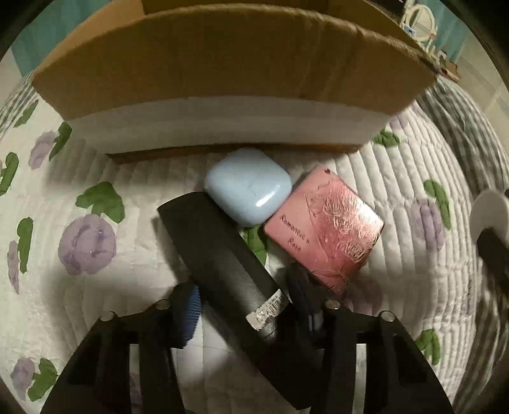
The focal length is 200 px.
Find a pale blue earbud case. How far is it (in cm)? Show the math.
Location: (248, 186)
Opposite edges: (221, 160), (276, 211)
Span in the image = √((276 - 221)² + (211 - 160)²) = 75 px
Physical span ≈ 4.7 cm
Depth = focal length × physical span / span in the image = 200 × 4.7 / 75 = 12.5 cm
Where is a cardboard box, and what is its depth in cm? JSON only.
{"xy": [222, 67], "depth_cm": 6.0}
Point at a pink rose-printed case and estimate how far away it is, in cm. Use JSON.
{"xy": [324, 223], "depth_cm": 12.2}
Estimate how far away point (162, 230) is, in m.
0.115
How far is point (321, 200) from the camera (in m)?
0.125
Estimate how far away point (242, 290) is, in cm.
9.4
